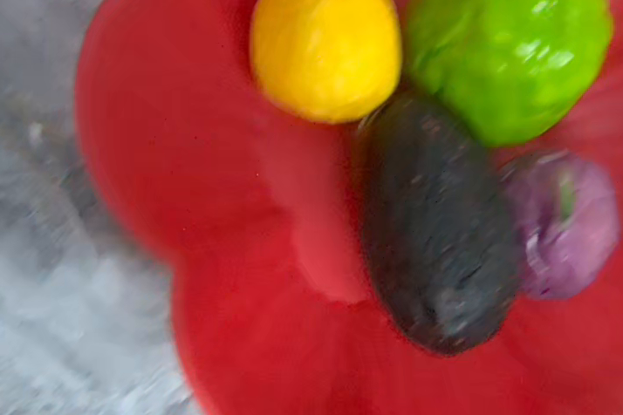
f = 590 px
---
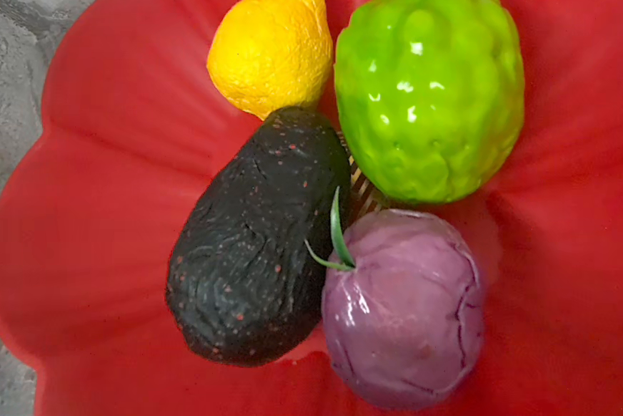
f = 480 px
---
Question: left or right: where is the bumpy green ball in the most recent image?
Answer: Right.

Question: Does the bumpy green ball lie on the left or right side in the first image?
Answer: Right.

